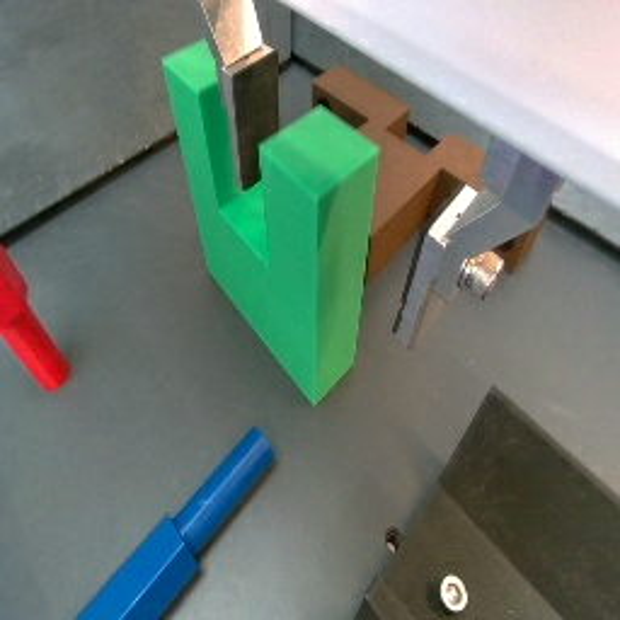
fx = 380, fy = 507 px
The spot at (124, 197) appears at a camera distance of 0.28m.
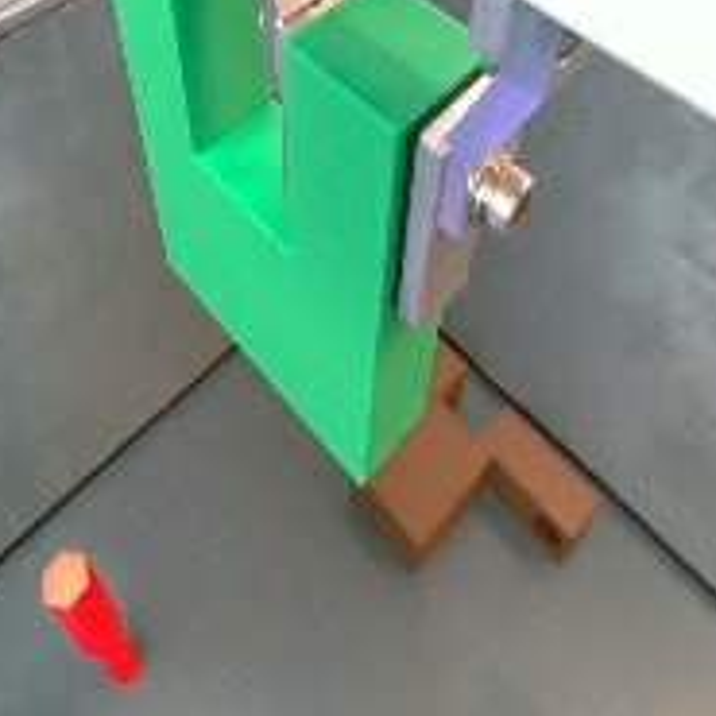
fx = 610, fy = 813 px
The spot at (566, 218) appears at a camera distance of 0.42m.
